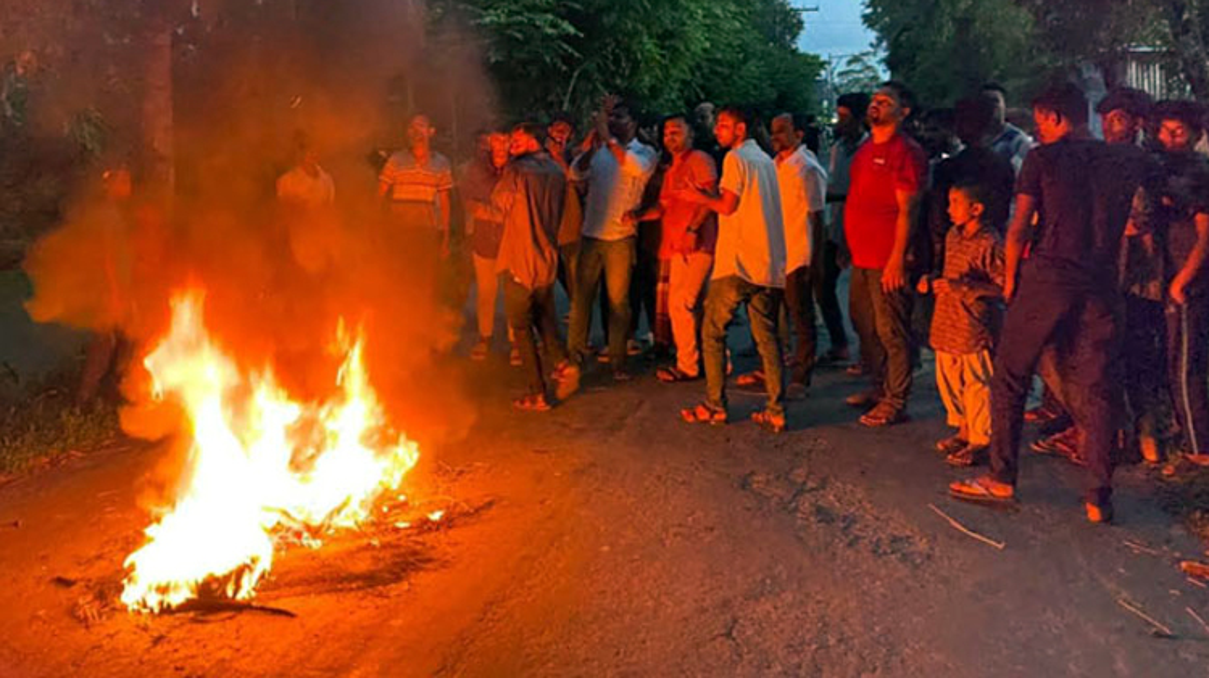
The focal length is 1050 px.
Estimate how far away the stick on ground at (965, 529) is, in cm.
511.7
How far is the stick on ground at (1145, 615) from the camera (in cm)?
421.1
